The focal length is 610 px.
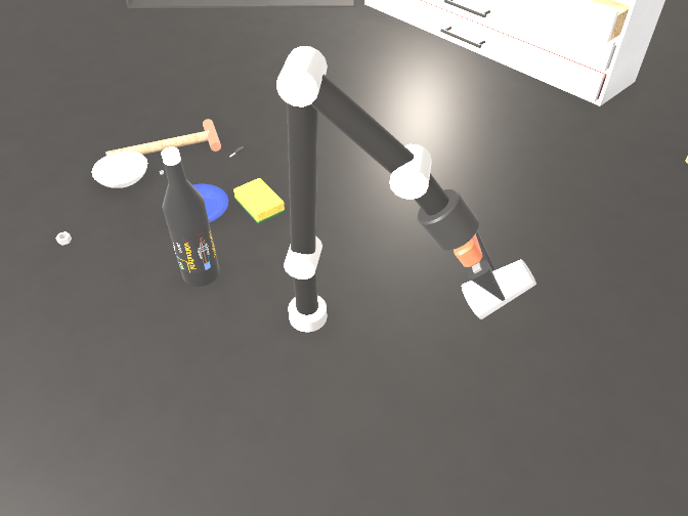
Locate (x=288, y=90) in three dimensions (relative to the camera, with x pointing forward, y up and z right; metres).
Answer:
(0.776, 0.213, -0.071)

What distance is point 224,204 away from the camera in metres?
1.37

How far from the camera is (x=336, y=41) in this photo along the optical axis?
192.3 cm

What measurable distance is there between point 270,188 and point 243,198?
6.7 cm

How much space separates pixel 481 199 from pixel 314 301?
20.13 inches

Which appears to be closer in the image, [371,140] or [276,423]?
[371,140]

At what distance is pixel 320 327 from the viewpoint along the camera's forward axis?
1137 millimetres

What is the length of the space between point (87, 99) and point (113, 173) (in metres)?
0.38

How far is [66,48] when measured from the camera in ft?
6.28

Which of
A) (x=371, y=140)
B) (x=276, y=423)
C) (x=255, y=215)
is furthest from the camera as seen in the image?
(x=255, y=215)

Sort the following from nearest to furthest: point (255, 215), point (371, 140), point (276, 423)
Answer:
point (371, 140), point (276, 423), point (255, 215)

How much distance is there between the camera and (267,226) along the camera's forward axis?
1.33 m

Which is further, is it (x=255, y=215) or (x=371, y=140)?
(x=255, y=215)

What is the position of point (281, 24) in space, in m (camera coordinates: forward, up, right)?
(2.012, 0.771, -0.208)

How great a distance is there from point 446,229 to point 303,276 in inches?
10.43

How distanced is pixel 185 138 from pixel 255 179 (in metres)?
0.26

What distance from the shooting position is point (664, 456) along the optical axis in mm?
969

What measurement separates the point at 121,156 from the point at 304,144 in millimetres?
803

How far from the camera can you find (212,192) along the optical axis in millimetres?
1399

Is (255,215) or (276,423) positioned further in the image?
(255,215)

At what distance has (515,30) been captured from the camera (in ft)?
5.61

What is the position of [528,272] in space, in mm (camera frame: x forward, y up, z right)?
(980, -24, 292)

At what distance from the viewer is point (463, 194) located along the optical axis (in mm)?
1407
